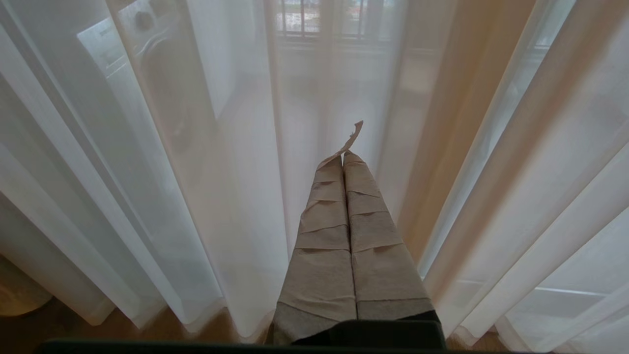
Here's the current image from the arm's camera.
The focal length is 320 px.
the surface at (115, 304) depth value: 975 mm
the surface at (49, 335) depth from viewpoint: 1034 mm
distance between the surface at (49, 335) and the surface at (115, 304): 294 mm
